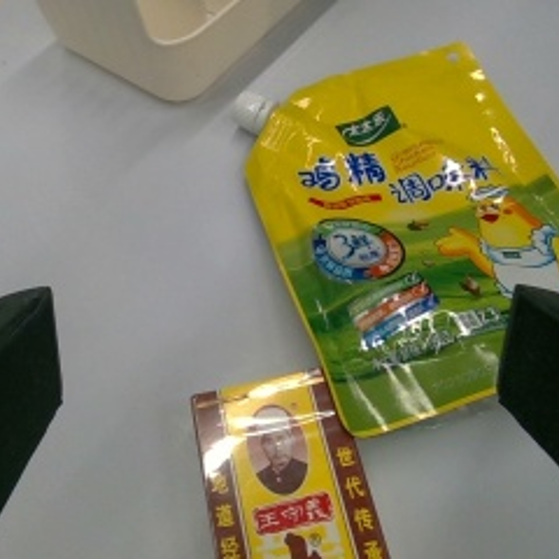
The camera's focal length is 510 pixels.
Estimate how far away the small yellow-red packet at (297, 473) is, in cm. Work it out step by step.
Actual size ≈ 5.7 cm
Opposite edges: (206, 489), (360, 462)
Size in the image = √((360 − 206)² + (489 − 462)²) = 156 px
Distance = focal length × actual size ÷ size in the image = 510 × 5.7 ÷ 156 = 18.6 cm
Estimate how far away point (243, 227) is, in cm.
26.4
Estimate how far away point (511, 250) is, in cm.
22.0
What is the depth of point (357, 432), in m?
0.19
